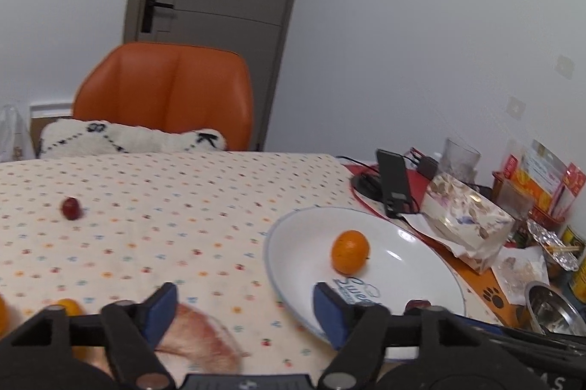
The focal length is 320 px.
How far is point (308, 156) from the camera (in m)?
0.587
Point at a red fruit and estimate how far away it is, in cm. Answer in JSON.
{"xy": [70, 208], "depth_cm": 30.9}
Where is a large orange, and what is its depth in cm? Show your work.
Pixel: (350, 248)
Edge pixels: (337, 271), (361, 233)
Apparent size = √((361 - 337)² + (271 - 233)²) = 45 px
Real size ≈ 4.4 cm
Distance = focal length · real size / apparent size = 320 · 4.4 / 45 = 31.3 cm
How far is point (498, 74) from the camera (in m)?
0.601
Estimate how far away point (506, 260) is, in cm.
37.1
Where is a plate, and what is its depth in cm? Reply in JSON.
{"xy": [403, 270], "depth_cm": 31.7}
